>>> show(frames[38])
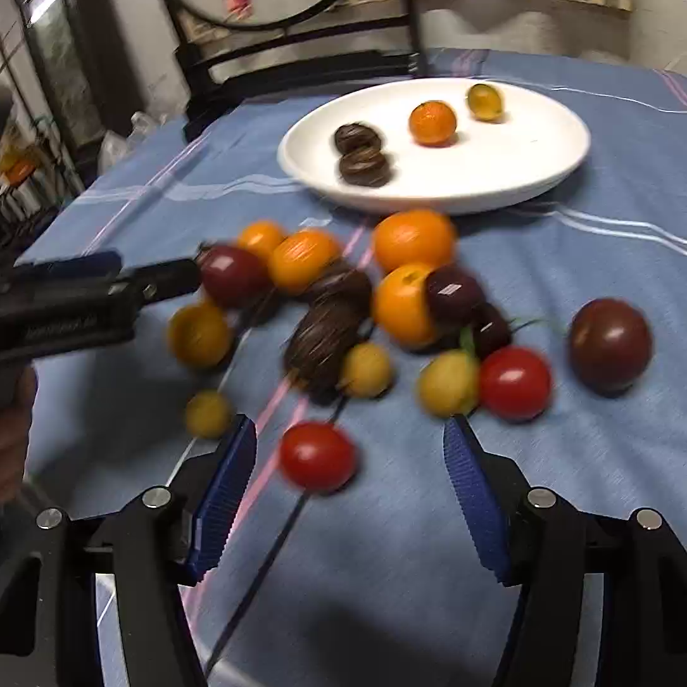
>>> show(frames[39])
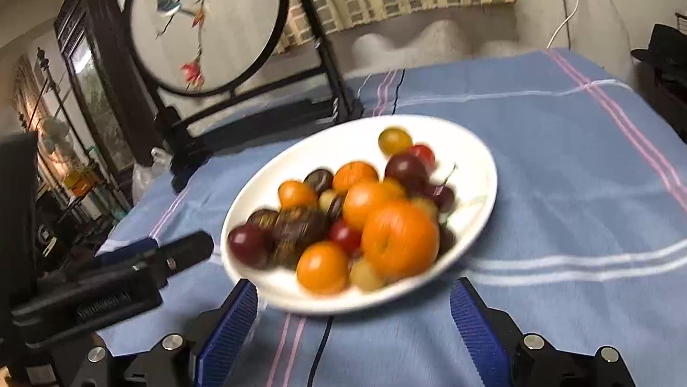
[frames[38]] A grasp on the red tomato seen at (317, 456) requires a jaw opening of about 3 cm.
